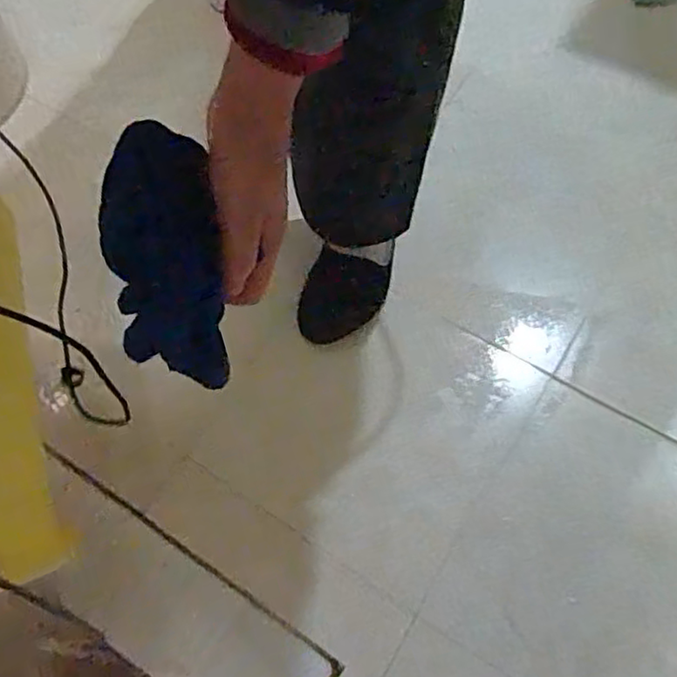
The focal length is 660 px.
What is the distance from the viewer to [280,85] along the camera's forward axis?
37.3cm

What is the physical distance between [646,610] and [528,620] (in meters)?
0.113

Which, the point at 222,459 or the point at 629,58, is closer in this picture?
the point at 222,459

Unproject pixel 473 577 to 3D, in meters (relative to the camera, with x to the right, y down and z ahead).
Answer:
(0.135, 0.239, 0.665)

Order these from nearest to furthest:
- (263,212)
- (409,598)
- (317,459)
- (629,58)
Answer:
(263,212) → (409,598) → (317,459) → (629,58)

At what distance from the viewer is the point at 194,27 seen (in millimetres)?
959

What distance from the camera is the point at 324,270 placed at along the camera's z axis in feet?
2.640

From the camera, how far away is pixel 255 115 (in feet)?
1.228

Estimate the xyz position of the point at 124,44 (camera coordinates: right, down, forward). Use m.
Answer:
(-0.312, -0.429, 0.967)

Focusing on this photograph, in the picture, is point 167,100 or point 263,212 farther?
point 167,100

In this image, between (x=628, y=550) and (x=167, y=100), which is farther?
(x=167, y=100)

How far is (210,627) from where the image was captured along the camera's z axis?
0.665m

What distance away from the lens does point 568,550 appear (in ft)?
2.214

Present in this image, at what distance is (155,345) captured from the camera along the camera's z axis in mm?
414

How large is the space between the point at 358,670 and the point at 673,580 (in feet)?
1.046

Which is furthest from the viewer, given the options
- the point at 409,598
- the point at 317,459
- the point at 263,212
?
the point at 317,459

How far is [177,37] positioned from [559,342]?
688 mm

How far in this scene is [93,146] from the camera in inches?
38.59

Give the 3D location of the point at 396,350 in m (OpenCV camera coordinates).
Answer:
(0.067, 0.014, 0.770)

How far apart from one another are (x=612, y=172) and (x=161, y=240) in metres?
0.713

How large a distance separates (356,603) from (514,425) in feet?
0.840

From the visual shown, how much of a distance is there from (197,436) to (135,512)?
0.102m

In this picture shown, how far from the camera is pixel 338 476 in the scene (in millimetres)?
717
